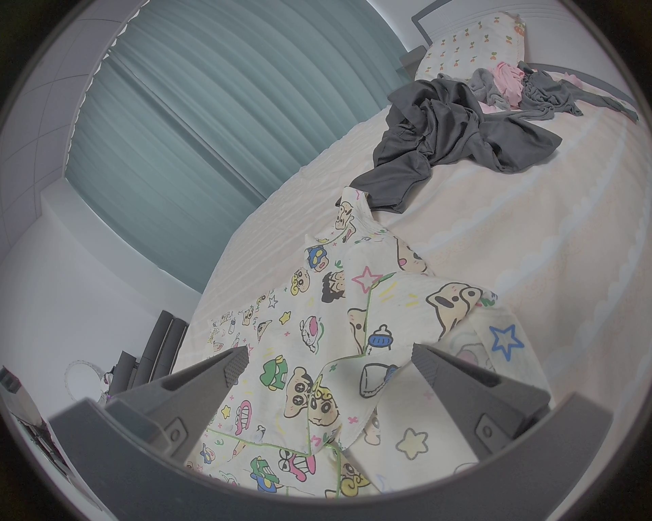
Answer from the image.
For the point at (184, 248) versus the point at (227, 169), closer to the camera is the point at (227, 169).
In this image, the depth of the point at (451, 349) is roughly 9.8 centimeters.
The z-distance from the camera to the point at (453, 164) is 20.6 centimeters.
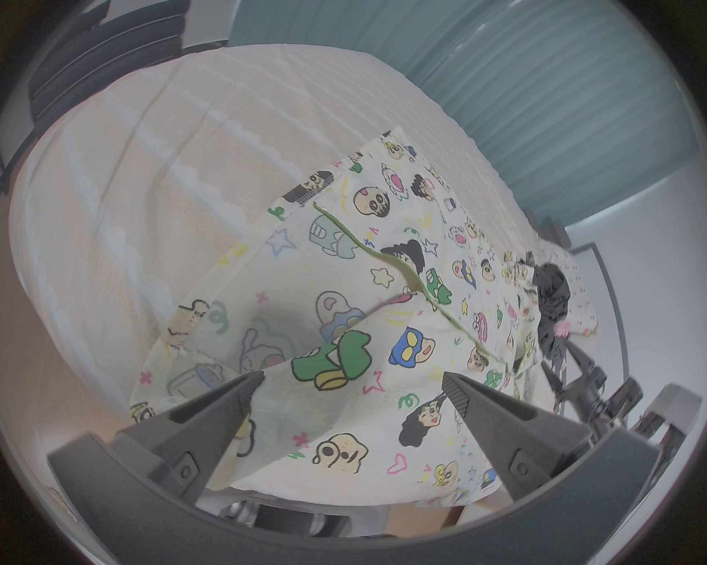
In this image, the depth of the point at (261, 299) is roughly 11.7 centimeters.
The z-distance from the camera to the point at (235, 180) is 13.1 centimeters.
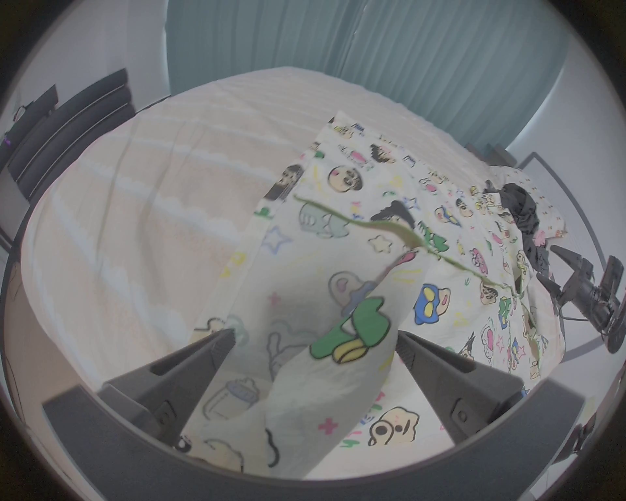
In this image, the depth of the point at (290, 127) is roughly 22.8 centimeters.
The z-distance from the camera to the point at (358, 204) is 16.7 centimeters.
